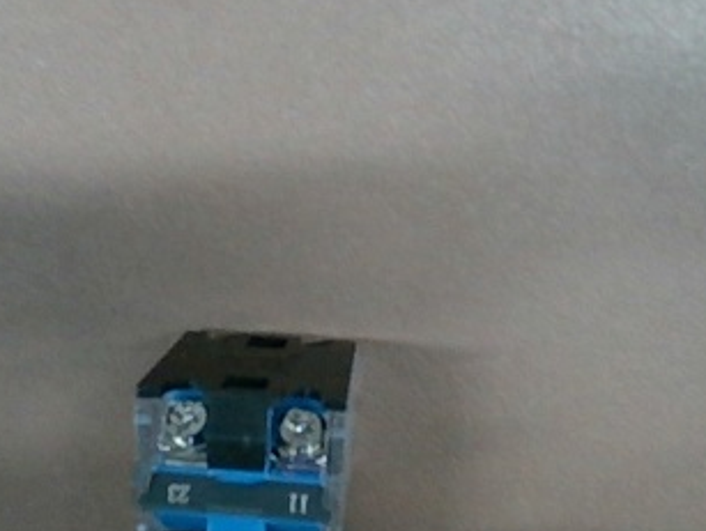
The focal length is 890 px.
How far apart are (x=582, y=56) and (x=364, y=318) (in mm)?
54

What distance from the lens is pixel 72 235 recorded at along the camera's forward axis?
0.149 m

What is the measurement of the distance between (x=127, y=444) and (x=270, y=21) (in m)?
0.077

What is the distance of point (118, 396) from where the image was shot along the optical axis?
154mm

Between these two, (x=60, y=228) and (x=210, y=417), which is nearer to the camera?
(x=210, y=417)

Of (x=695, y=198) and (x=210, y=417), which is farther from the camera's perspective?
(x=695, y=198)

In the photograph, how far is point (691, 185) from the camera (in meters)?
0.143

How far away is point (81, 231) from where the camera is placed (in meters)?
0.149

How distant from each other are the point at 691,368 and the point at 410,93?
6.4cm

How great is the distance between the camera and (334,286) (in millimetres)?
149

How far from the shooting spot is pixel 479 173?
144mm

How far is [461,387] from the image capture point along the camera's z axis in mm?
150

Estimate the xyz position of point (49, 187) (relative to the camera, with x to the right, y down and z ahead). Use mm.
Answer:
(-51, -13, 148)

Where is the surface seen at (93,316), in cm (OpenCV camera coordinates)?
(-4.5, 0.9, 15.2)

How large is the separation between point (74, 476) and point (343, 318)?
5.7cm

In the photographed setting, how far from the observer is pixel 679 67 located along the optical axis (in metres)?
0.140

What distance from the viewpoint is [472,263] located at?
0.147m

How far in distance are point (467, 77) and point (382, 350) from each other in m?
0.046

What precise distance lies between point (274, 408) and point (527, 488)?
0.189 ft

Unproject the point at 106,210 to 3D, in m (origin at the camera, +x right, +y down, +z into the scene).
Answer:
(-0.041, -0.009, 0.148)
